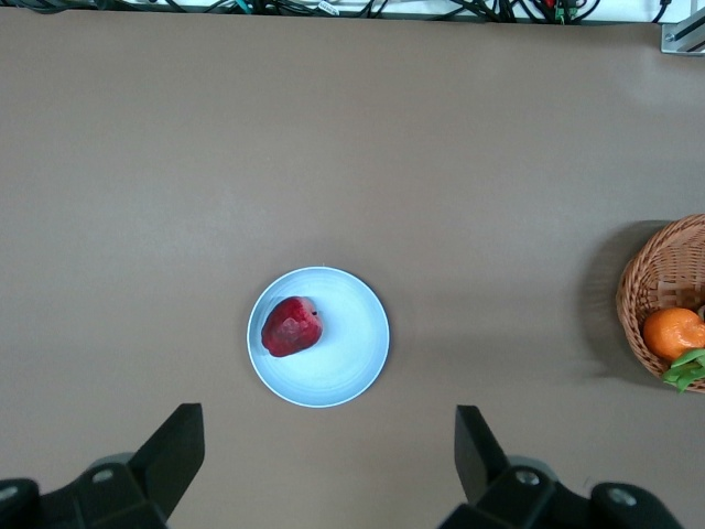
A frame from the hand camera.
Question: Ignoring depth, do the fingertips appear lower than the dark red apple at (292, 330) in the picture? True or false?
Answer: true

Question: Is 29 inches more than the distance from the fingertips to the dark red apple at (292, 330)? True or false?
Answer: true

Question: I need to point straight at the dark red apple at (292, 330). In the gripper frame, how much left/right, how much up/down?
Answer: 2.8 inches left, 1.9 inches down

